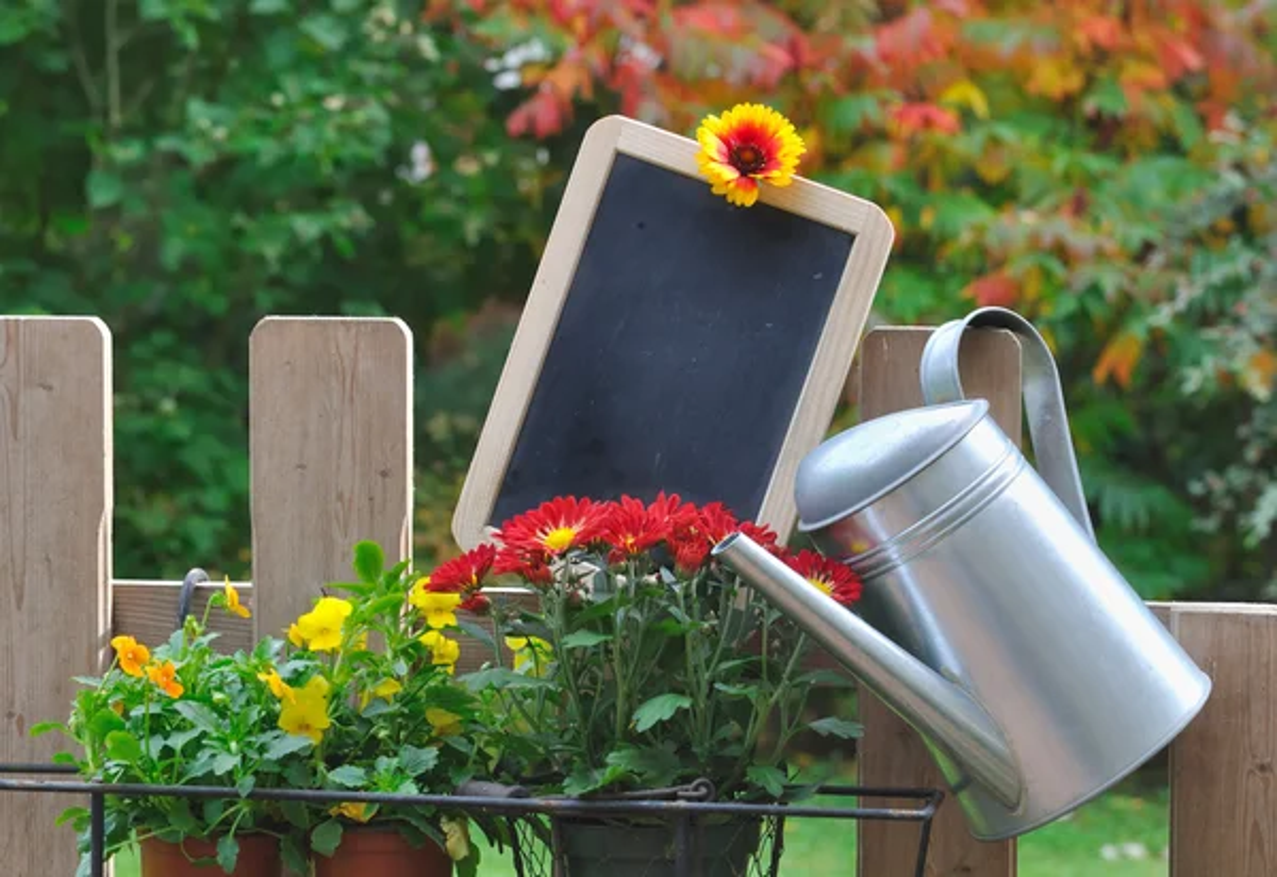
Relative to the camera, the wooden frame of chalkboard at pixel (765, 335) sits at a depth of 1.8 metres.
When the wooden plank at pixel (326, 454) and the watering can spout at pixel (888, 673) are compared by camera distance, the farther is the wooden plank.
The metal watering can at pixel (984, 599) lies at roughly 1.6 metres from the camera.
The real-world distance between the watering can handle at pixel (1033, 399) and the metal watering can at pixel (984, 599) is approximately 0.2 metres.
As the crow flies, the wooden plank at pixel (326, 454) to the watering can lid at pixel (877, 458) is 0.4 metres.
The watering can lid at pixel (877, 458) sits 1.6 metres from the camera.
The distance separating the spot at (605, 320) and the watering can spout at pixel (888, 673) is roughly 0.4 metres.
